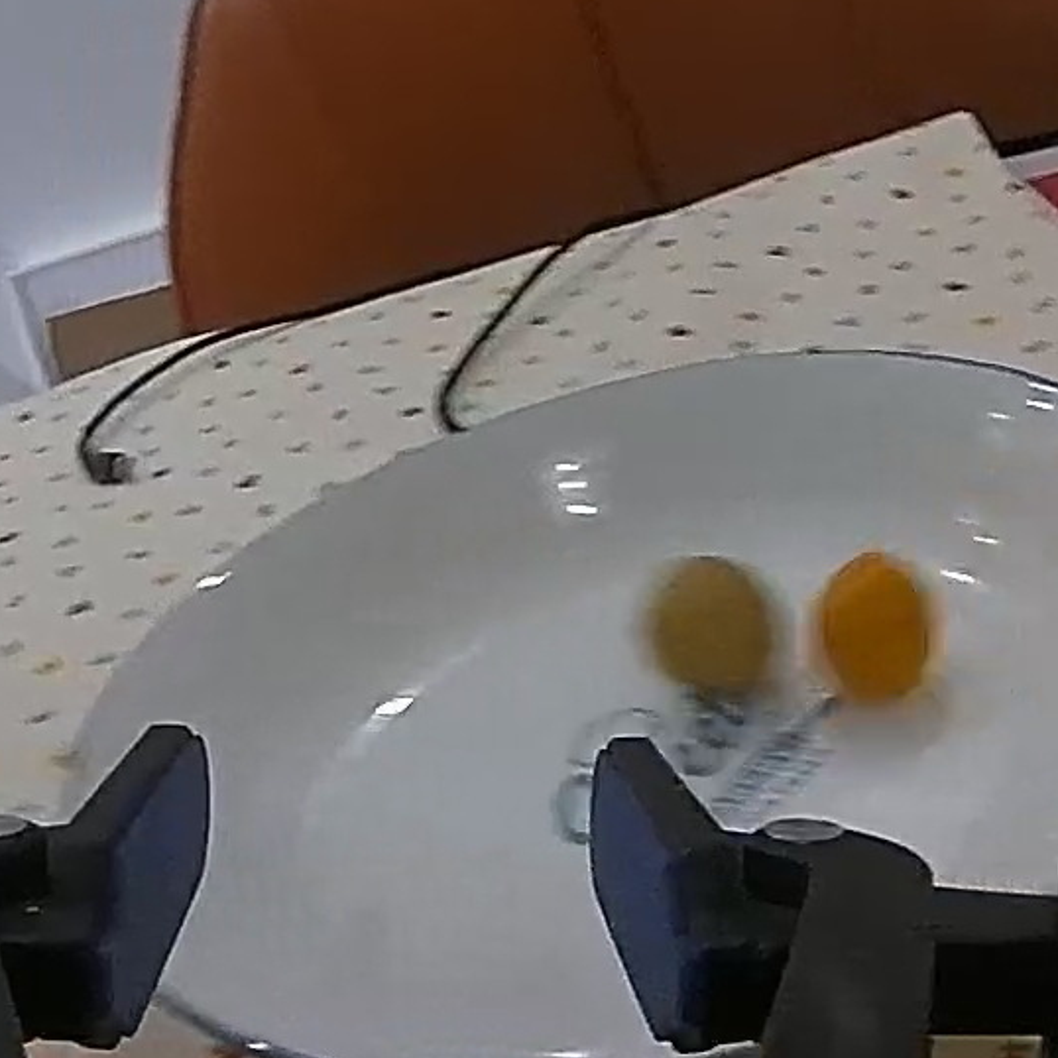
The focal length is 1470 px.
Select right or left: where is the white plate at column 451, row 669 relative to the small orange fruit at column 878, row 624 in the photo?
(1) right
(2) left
(2) left
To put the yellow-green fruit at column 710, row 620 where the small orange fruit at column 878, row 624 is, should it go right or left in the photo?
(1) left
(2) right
(2) right
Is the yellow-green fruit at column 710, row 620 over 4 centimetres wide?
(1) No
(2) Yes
(1) No
